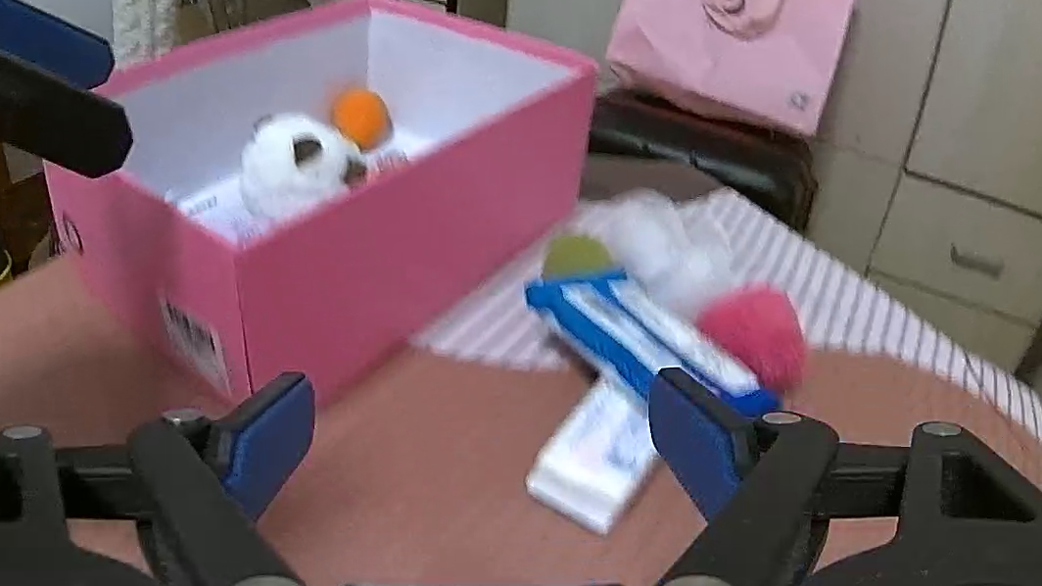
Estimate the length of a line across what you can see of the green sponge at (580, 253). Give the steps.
Real size ≈ 3.6 cm
Edge pixels: (545, 258), (608, 250)
Size in the image = √((608 - 545)² + (258 - 250)²) = 64 px
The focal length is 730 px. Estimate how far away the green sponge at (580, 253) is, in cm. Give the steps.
Distance = focal length · real size / size in the image = 730 · 3.6 / 64 = 41.1 cm
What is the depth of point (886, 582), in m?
0.053
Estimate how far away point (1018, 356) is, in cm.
100.6
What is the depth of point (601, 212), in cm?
51.8
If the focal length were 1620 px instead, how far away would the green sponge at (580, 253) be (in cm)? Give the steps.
Distance = focal length · real size / size in the image = 1620 · 3.6 / 64 = 91.1 cm
